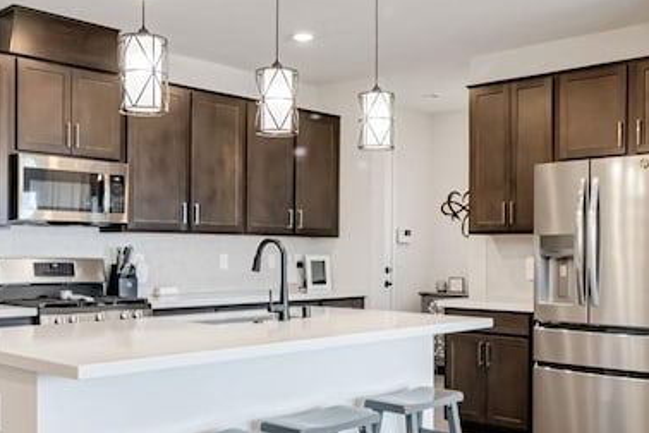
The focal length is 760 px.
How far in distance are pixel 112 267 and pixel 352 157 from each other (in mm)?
2431

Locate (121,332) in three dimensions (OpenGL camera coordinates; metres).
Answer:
(-0.77, -0.44, -2.85)

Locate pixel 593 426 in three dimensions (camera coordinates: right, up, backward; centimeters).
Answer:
(153, -120, -427)

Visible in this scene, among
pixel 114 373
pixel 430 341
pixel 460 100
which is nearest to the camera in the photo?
pixel 114 373

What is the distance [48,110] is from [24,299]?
1.17m

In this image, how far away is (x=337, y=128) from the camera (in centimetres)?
674

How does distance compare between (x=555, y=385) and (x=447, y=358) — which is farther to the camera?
(x=447, y=358)

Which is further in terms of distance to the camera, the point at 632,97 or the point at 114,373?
the point at 632,97

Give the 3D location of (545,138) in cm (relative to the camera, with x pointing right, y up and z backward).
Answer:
(146, 51, -510)

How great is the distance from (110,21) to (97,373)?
3328mm

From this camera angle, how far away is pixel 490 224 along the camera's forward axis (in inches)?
212

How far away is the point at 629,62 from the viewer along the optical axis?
4.70 meters

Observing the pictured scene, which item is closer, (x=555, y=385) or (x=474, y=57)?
(x=555, y=385)

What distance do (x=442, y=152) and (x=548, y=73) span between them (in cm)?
263

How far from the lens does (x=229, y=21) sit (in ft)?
16.0

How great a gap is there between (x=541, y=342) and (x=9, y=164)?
10.9 ft

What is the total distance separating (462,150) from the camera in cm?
763

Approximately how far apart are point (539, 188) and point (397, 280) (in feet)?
8.66

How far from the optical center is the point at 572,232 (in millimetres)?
4432

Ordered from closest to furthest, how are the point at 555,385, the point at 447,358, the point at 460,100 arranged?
the point at 555,385, the point at 447,358, the point at 460,100

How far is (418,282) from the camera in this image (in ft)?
24.3

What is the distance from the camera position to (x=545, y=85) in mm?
5107

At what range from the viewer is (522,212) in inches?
205
